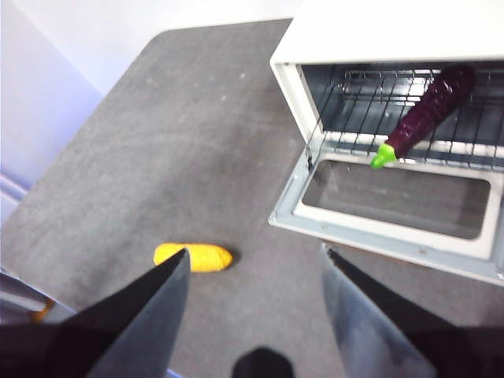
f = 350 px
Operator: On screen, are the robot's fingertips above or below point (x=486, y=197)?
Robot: The robot's fingertips appear below point (x=486, y=197) in the image.
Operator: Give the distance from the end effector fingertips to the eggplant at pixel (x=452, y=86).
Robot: Looks like 38.3 cm.
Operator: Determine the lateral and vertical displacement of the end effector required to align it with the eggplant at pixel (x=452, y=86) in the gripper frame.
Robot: It's 22.4 cm right and 3.3 cm up.
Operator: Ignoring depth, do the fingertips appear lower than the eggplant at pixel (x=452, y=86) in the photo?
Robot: Yes.
